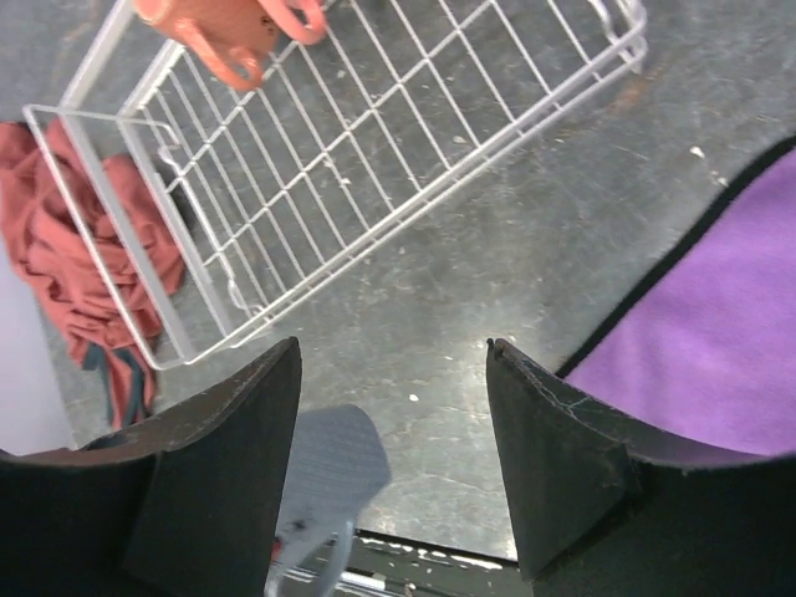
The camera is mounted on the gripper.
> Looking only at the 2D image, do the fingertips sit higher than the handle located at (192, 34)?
no
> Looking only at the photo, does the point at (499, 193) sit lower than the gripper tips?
no
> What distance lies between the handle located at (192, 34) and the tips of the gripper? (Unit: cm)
roughly 29.9 centimetres
